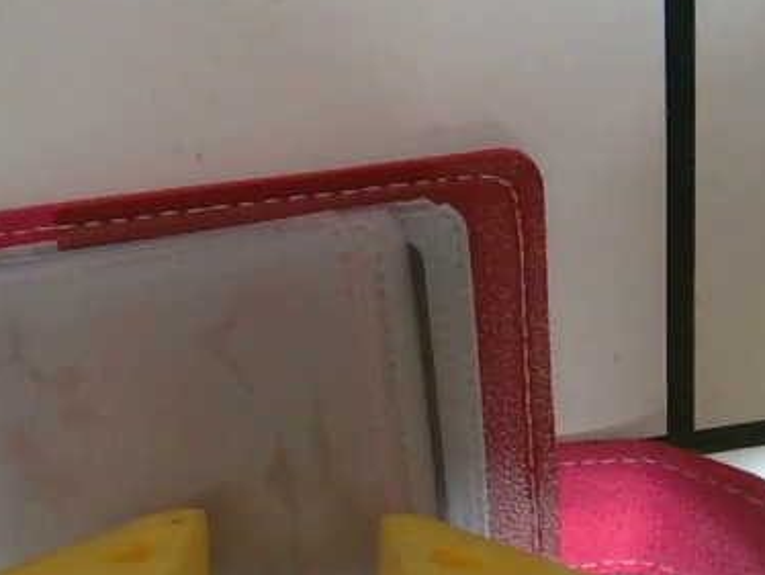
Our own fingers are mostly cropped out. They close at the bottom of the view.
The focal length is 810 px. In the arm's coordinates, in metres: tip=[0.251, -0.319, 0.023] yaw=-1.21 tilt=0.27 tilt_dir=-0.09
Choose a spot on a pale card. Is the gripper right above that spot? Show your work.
Pale card: at (125, 397)
Where the gripper would land: (293, 544)
Error right in the image ≈ -0.019 m
Error up in the image ≈ 0.019 m
Image right, in the arm's axes = (cos(yaw), sin(yaw)) = (cos(-1.21), sin(-1.21)) = (0.353, -0.936)
Image up, in the arm's axes = (-sin(yaw), cos(yaw)) = (0.936, 0.353)
Move = error right × image right + error up × image up = -0.019 × (0.353, -0.936) + 0.019 × (0.936, 0.353) = (0.011, 0.024) m
Goal = tip + move = (0.251, -0.319) + (0.011, 0.024) = (0.262, -0.295) m
Distance to move = √(0.011² + 0.024²) = 0.026 m
Lined up (within 0.02 m)? 0.026 ≥ 0.02, so no
